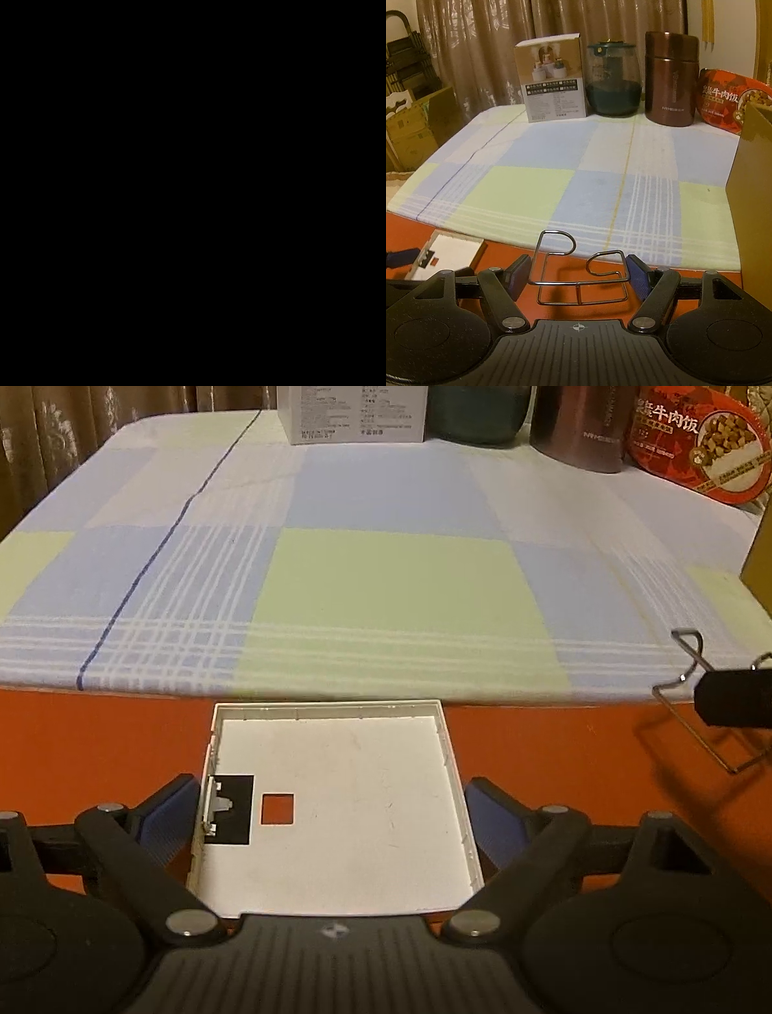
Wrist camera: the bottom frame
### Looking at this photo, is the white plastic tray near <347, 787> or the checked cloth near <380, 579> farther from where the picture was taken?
The checked cloth.

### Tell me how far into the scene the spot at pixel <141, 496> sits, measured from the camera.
Roughly 31.0cm.

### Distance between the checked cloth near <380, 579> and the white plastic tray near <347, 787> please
Roughly 13.1cm.

